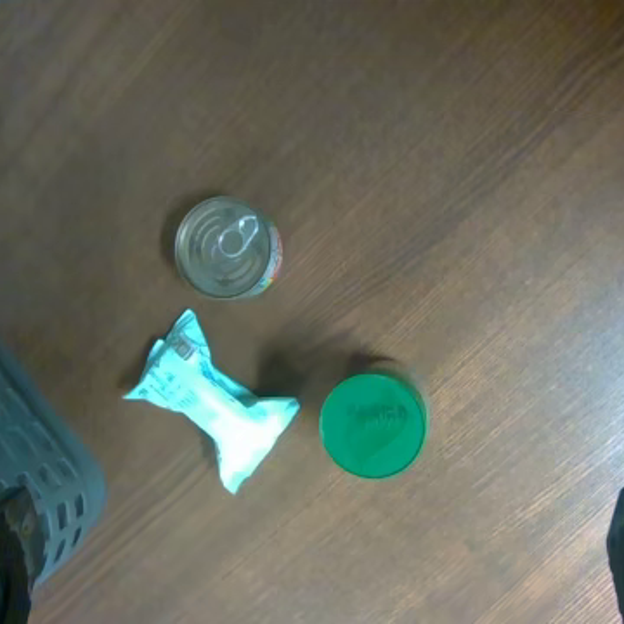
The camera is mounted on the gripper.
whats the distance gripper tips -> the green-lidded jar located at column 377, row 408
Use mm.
254

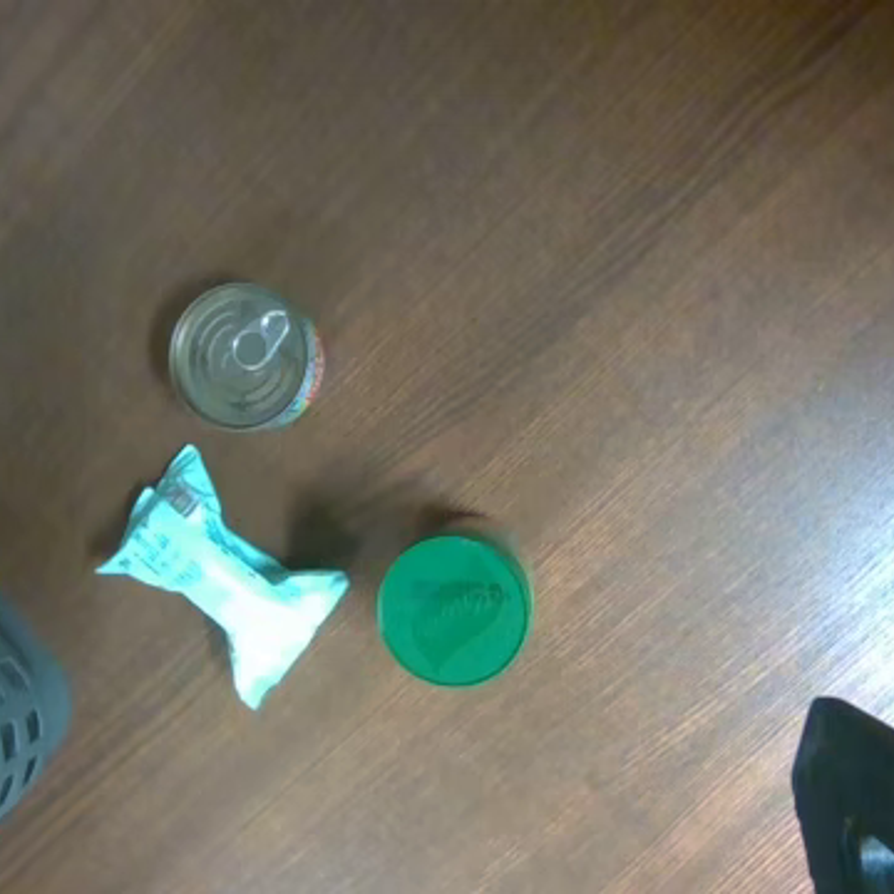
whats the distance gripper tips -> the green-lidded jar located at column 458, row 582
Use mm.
254

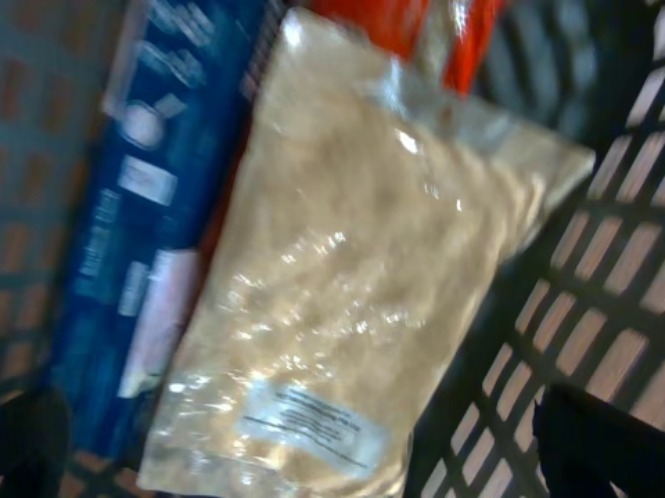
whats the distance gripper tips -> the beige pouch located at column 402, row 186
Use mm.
146

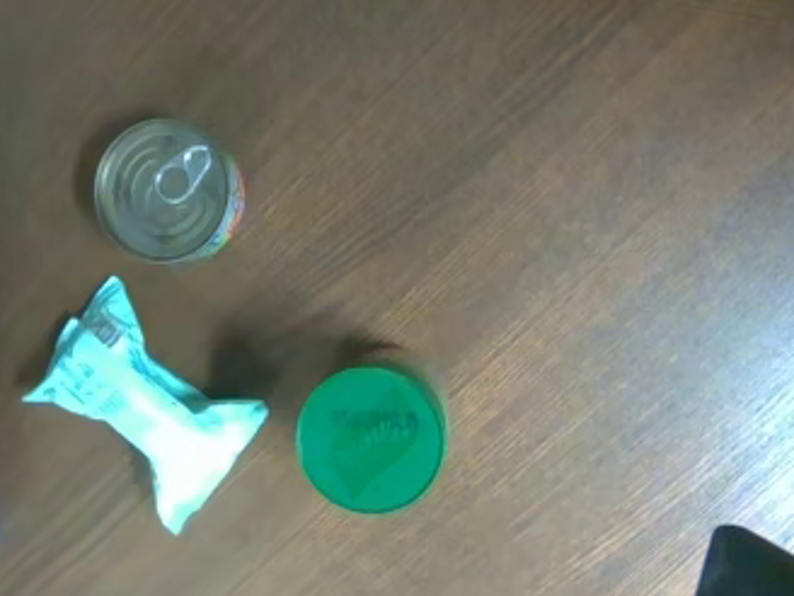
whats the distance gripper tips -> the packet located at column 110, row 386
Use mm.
337

